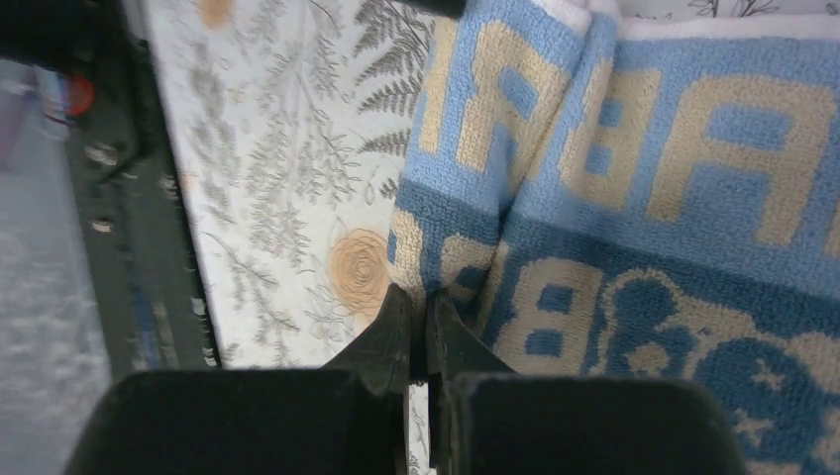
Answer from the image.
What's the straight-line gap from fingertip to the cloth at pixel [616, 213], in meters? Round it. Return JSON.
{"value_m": 0.07}

